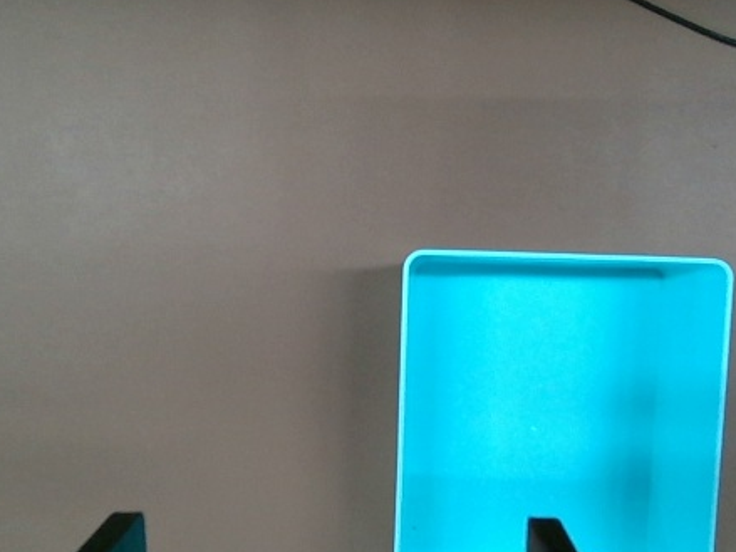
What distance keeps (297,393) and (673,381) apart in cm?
33.5

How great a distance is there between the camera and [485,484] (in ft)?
1.902

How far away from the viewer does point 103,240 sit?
590 mm

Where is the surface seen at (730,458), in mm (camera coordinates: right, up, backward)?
(326, -164, -567)

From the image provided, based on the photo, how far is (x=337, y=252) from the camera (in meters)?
0.579

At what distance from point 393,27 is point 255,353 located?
1.024 feet

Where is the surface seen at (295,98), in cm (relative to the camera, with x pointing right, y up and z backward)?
(-6.3, 15.6, -57.7)

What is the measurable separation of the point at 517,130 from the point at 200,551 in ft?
1.567

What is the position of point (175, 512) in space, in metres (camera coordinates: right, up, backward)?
(-0.178, -0.218, -0.595)

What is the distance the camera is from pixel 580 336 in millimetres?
570

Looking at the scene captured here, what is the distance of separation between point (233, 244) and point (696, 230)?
0.410 metres

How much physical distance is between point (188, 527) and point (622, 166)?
509mm

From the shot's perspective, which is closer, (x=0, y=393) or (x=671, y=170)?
(x=671, y=170)

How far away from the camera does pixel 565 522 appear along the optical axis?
1.891 ft

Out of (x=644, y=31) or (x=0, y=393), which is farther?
(x=0, y=393)

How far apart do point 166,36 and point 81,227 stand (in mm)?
187

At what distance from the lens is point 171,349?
590 mm

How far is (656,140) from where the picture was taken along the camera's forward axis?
56.2 centimetres

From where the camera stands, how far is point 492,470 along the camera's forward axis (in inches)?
22.79

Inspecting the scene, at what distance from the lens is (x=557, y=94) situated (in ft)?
1.854
